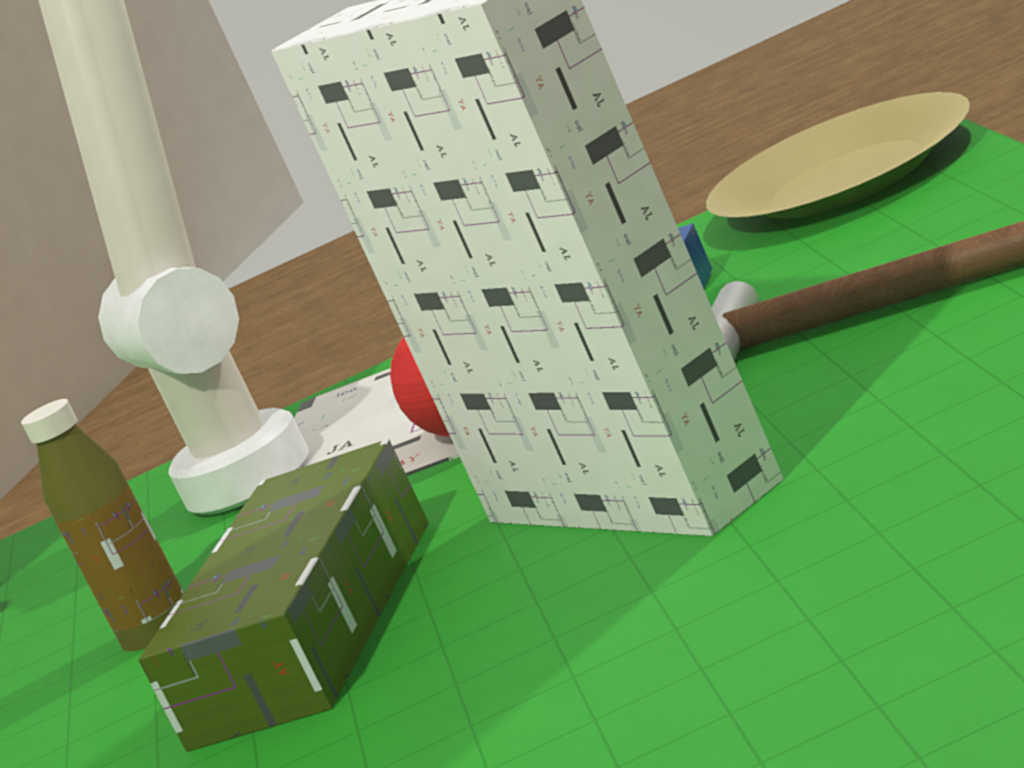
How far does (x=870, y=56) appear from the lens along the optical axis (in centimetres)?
558.5

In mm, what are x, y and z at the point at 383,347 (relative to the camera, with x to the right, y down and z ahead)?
(-267, -76, 5030)

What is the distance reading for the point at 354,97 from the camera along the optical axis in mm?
1283

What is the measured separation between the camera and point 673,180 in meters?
5.296

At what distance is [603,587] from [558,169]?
0.219 m

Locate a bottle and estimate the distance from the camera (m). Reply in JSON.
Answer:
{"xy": [103, 526], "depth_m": 1.430}

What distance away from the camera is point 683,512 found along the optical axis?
125.8 centimetres

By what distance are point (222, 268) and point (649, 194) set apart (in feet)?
16.806

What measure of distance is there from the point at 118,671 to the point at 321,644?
0.223 meters

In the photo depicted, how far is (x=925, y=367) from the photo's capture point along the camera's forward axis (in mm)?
1345

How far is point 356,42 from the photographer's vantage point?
1.256 m

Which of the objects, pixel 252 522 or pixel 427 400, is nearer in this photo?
pixel 252 522

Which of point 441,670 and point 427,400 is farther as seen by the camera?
point 427,400

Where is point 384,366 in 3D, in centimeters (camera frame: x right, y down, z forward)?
(-9.5, -1.3, 180.3)

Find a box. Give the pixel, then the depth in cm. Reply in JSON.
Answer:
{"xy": [286, 598], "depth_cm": 125.2}

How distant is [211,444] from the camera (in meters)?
1.630

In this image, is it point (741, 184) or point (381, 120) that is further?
point (741, 184)

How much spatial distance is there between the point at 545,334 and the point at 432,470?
0.289 meters

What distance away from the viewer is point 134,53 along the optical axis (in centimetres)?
158.7
